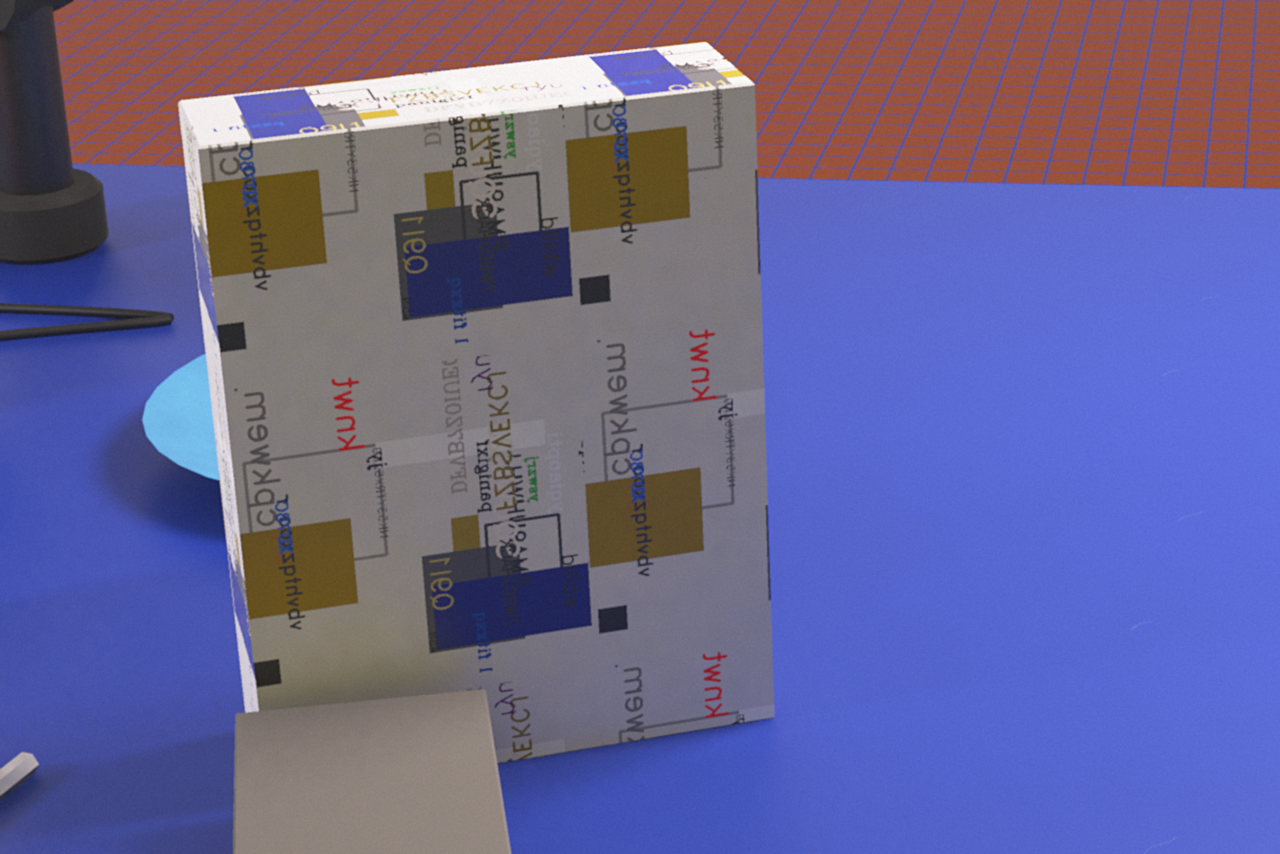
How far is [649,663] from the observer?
3.237 feet

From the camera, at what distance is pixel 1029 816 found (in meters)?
0.937

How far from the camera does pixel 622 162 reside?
91.8 cm

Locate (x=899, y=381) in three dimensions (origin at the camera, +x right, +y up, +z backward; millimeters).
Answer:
(118, 21, -1300)

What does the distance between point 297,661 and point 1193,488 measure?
41.0cm

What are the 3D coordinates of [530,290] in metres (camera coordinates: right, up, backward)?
(-0.035, 0.044, -0.926)

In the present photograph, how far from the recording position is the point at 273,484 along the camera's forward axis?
92.8 cm

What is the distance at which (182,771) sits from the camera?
0.992 meters

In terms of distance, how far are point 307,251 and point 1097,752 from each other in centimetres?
31.7

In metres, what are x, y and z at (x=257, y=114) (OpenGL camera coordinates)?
(-0.122, 0.099, -0.912)

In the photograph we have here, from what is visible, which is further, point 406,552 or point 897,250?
point 897,250

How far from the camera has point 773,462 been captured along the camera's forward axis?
1.220m

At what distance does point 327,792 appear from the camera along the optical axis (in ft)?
2.930

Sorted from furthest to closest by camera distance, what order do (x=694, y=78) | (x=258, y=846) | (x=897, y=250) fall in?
(x=897, y=250) > (x=694, y=78) > (x=258, y=846)

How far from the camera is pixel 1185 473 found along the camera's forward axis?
118.9cm

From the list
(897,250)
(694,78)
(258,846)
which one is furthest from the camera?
(897,250)

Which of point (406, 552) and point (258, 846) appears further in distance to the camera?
point (406, 552)

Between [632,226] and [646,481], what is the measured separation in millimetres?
90

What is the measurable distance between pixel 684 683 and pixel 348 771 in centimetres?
14.0

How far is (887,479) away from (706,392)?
258 millimetres

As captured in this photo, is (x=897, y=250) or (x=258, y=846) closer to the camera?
(x=258, y=846)

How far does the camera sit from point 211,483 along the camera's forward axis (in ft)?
4.024

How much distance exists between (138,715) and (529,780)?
15.5 cm
